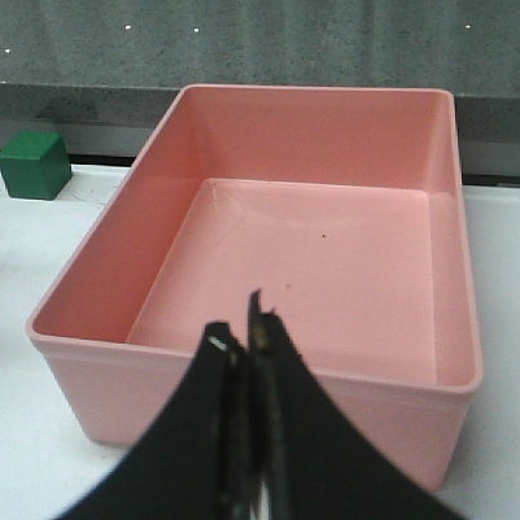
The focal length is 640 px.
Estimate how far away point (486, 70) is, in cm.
58.8
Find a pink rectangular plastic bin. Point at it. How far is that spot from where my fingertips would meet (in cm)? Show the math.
Where the fingertips would meet: at (249, 369), depth: about 11.7 cm
Pink rectangular plastic bin: at (317, 196), depth: about 59.9 cm
Forward = object depth - fingertip depth = 59.9 - 11.7 = 48.2 cm
Right of the fingertips: about 7.6 cm
Down from the fingertips: about -2.9 cm
Distance = sqrt(forward^2 + right^2 + down^2) = sqrt(48.2^2 + 7.6^2 + (-2.9)^2) = 48.9 cm
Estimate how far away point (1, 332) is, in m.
0.49
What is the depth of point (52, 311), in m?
0.37
